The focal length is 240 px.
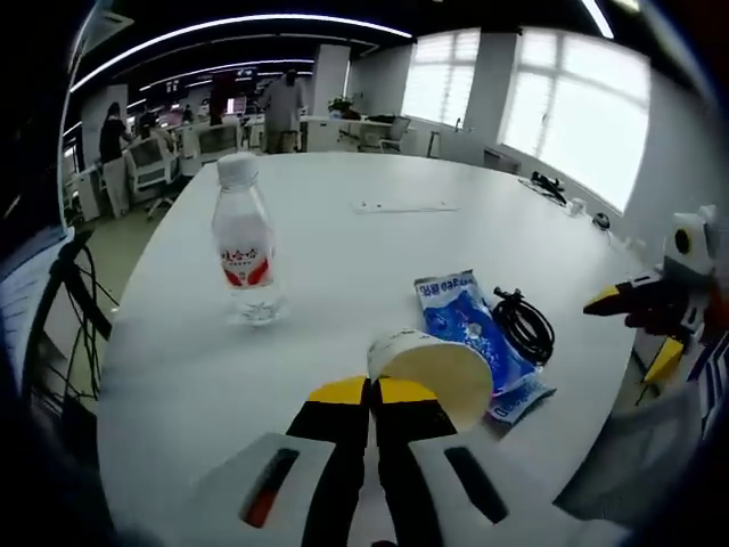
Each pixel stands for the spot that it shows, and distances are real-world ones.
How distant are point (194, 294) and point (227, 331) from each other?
0.288 feet

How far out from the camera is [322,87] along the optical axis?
170.13 inches

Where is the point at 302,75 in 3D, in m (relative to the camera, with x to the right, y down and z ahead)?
(-1.680, -4.733, 4.244)

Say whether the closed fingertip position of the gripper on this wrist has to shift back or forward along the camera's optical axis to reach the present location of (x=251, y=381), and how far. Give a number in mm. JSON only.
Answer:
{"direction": "forward", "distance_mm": 69}

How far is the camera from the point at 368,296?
1.001 feet

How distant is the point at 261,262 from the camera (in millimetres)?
193

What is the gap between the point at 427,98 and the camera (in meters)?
3.32

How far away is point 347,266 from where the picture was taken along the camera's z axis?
34.8cm

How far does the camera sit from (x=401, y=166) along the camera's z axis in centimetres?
86.3

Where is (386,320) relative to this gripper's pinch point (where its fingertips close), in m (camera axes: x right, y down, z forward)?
(0.020, 0.008, 0.154)

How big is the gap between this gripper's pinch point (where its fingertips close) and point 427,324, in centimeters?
14.6

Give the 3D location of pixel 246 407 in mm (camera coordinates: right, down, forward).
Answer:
(-114, 124, 172)

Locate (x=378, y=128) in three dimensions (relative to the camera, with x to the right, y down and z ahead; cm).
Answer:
(10.4, -207.5, 307.4)

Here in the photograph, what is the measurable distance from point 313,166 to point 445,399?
0.78 m

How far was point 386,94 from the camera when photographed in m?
4.26

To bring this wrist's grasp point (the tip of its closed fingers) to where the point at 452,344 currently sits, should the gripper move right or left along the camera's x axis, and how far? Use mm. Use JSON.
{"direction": "right", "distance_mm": 42}

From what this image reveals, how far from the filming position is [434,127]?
3293mm

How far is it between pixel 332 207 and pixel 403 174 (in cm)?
39.3

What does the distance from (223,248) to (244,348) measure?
110 mm

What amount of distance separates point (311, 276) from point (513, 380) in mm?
275

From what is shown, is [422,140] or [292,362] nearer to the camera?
[292,362]

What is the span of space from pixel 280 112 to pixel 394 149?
1.54 meters

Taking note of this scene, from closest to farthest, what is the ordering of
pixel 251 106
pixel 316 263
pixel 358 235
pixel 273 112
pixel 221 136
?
1. pixel 316 263
2. pixel 358 235
3. pixel 221 136
4. pixel 273 112
5. pixel 251 106

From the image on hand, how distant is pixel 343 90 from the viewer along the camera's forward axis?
14.969 feet

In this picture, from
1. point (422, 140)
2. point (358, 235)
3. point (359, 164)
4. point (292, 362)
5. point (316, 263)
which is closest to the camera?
point (292, 362)

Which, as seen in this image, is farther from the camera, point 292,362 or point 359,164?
point 359,164

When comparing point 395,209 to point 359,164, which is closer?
point 395,209
